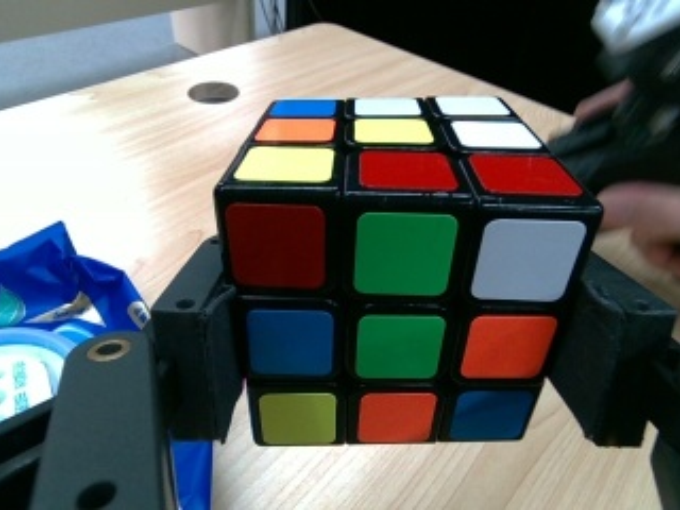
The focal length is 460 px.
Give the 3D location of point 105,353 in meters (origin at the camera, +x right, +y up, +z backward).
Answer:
(-0.036, -0.015, -0.071)

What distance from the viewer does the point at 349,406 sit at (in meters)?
0.090

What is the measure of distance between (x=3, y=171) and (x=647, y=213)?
415mm

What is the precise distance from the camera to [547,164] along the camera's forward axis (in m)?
0.082

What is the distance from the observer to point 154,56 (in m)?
2.096

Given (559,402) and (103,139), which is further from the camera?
(103,139)

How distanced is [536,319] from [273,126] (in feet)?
0.204

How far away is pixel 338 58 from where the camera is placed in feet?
1.763

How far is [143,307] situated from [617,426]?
192mm

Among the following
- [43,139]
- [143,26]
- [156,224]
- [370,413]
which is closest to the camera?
[370,413]

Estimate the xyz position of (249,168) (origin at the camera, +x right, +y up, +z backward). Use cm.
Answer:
(-1.5, 1.4, -7.7)

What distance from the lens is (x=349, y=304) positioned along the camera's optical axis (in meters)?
0.080

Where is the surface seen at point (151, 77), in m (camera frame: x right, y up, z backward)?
(-0.192, 0.181, -0.468)

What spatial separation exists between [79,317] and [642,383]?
0.234 metres

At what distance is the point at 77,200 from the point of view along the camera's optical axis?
0.319 m

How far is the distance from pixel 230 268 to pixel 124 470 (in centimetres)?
3.6

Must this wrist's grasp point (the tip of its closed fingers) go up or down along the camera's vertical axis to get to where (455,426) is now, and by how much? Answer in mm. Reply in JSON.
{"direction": "down", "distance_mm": 33}

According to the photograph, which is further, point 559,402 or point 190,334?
point 559,402

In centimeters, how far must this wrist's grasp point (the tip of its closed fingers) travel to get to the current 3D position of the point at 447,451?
14.0

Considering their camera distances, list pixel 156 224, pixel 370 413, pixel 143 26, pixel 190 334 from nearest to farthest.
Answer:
1. pixel 190 334
2. pixel 370 413
3. pixel 156 224
4. pixel 143 26

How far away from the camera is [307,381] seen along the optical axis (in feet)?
0.288

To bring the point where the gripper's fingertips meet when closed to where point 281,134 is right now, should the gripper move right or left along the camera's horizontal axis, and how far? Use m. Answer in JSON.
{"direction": "left", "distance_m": 0.021}

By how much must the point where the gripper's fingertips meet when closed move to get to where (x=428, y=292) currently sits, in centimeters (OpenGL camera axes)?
(0.5, -0.4, 3.3)

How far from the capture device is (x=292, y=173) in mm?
76

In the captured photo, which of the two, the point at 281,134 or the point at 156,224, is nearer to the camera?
the point at 281,134

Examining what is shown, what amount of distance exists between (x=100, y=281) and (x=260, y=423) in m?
0.170

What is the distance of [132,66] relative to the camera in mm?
2010
